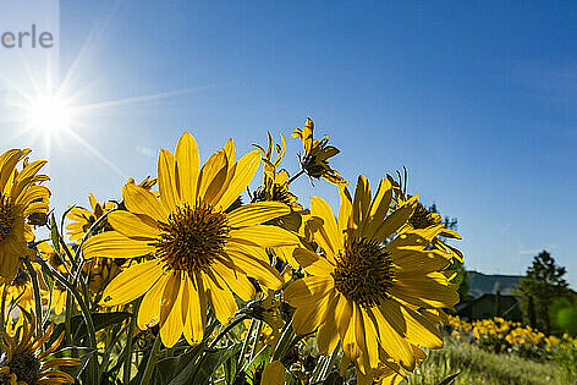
[INFO] depth of the yellow sunflower seen at (191, 241): 26.0 centimetres
[INFO] sensor-to-surface at (12, 192) distance: 26.2 centimetres
[INFO] the flower center disc seen at (192, 238) distance from lens: 26.0 centimetres
[INFO] the surface at (218, 242) camera distance: 26.2 centimetres
[INFO] depth at the surface at (318, 312): 26.2 centimetres
[INFO] the surface at (243, 240) range from camera: 26.1 centimetres
